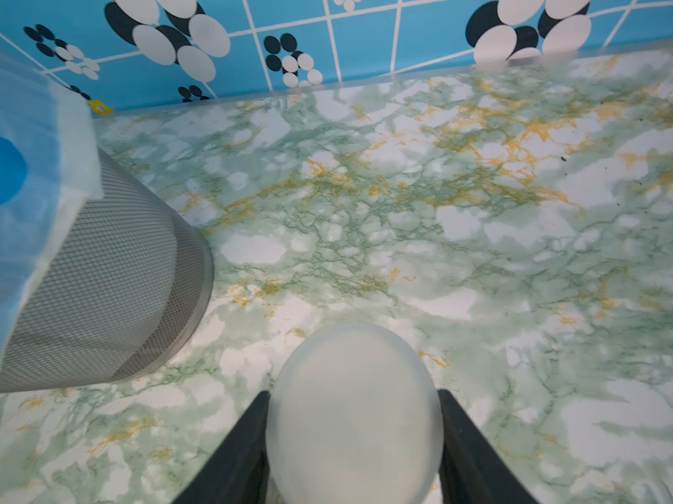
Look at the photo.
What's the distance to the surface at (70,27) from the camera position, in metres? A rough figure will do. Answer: 0.41 metres.
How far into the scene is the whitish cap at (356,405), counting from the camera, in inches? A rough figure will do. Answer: 4 inches.
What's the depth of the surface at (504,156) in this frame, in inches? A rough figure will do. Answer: 13 inches.
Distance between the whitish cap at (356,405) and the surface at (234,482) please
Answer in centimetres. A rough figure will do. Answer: 4 centimetres.
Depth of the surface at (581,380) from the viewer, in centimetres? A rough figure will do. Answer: 24 centimetres.
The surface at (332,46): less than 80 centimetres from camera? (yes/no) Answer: Yes.
